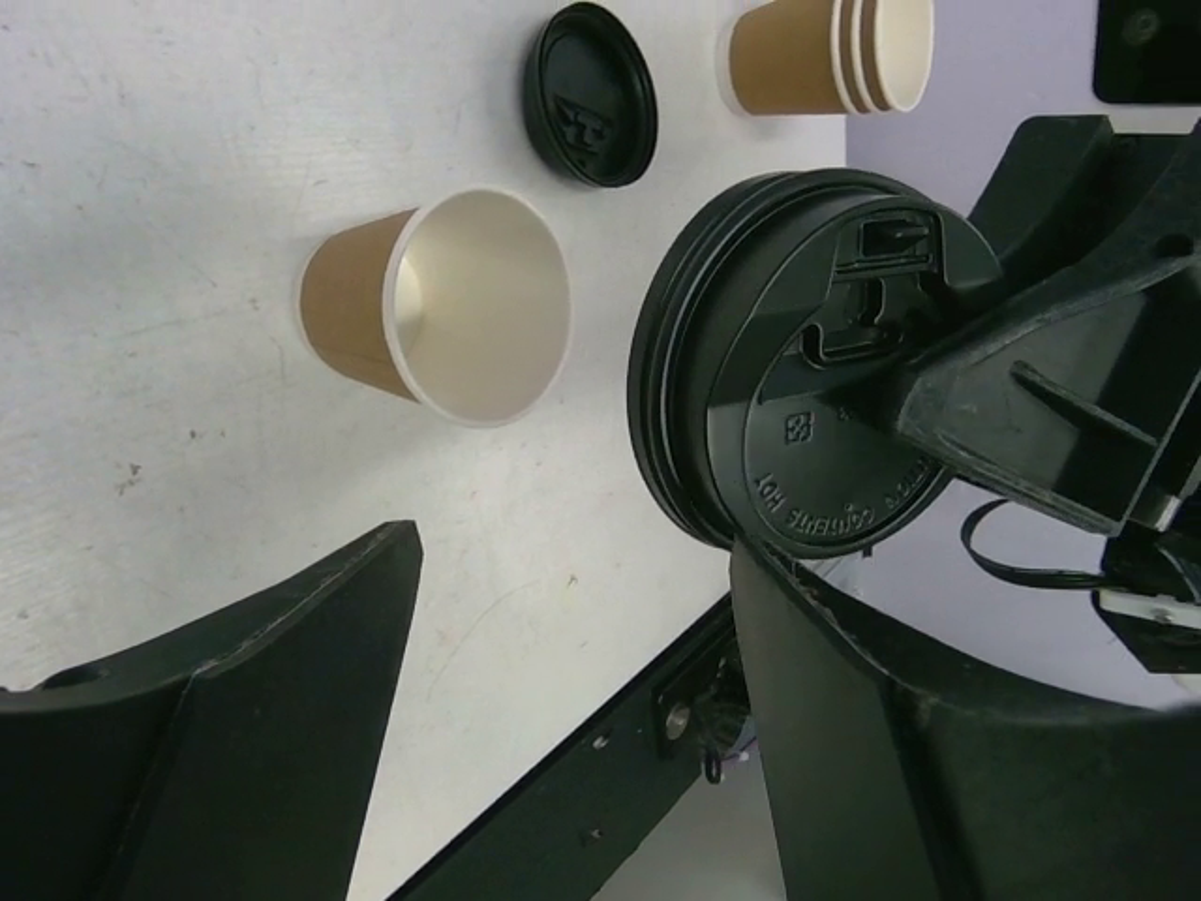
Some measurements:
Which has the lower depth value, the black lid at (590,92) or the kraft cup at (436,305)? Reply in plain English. The kraft cup.
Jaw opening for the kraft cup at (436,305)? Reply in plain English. 0.102 m or so.
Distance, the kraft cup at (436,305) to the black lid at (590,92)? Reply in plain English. About 0.158 m apart.
